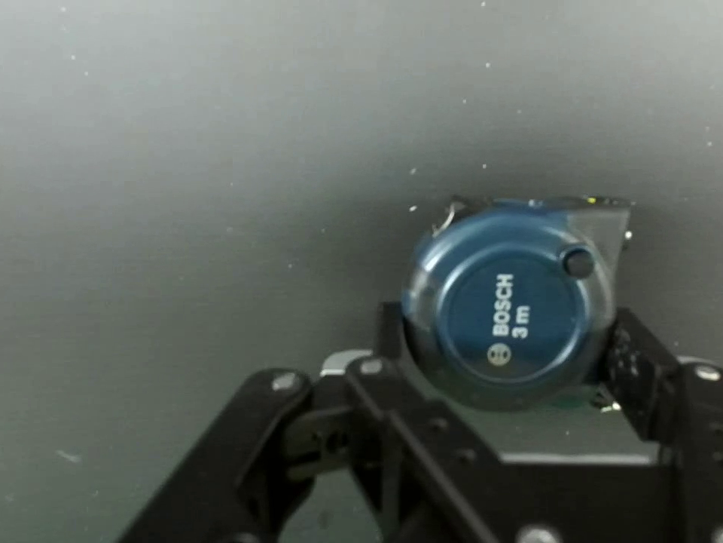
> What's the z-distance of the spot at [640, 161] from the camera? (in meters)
~0.178 meters
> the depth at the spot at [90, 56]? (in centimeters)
~19.6 centimeters
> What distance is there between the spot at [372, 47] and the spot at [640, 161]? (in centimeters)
~9.6 centimeters
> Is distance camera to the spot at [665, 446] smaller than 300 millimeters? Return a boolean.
True
